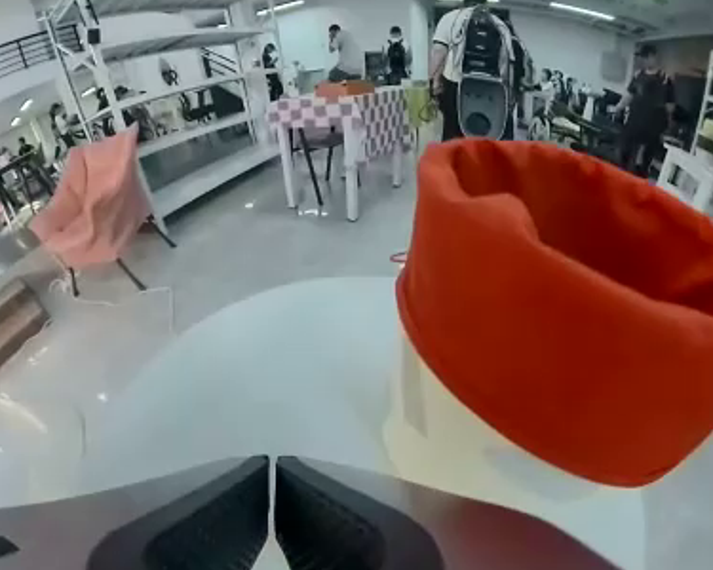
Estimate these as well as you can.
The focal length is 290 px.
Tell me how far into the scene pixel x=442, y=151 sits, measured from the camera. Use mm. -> 135 millimetres.
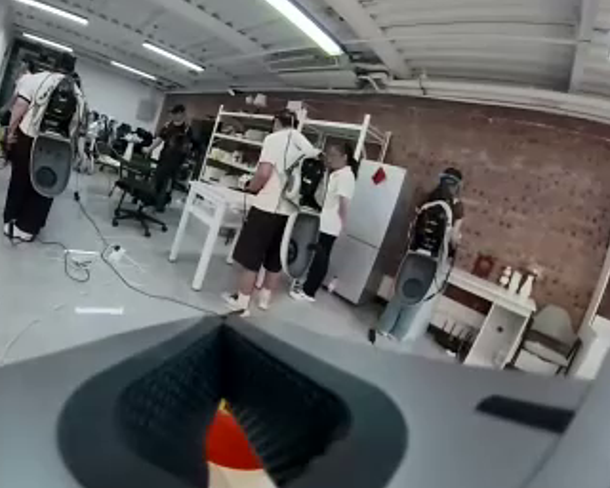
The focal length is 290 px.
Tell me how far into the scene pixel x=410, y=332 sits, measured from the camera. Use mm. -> 2876 millimetres.
